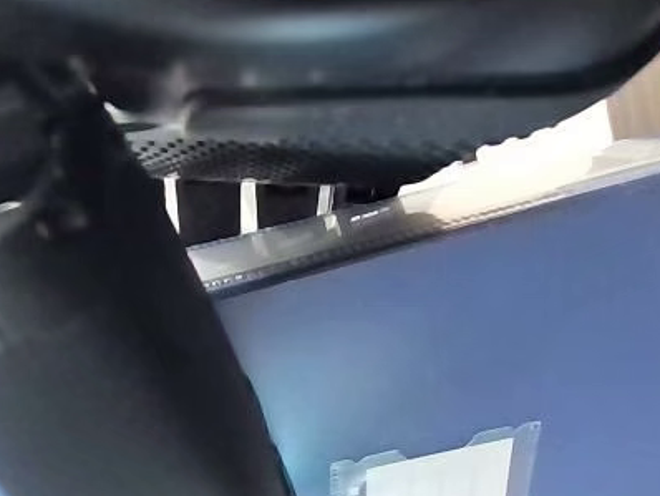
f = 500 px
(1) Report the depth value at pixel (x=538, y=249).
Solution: 0.100 metres
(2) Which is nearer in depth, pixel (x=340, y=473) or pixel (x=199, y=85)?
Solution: Pixel (x=199, y=85)
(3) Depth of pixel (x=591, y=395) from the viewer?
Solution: 0.118 metres
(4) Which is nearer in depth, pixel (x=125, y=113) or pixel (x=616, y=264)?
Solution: Pixel (x=125, y=113)
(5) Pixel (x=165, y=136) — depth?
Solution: 0.068 metres
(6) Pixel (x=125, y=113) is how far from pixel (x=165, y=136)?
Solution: 0.007 metres
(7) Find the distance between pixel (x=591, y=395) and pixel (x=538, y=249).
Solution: 0.042 metres
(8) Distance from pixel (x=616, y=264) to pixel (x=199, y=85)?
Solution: 0.087 metres
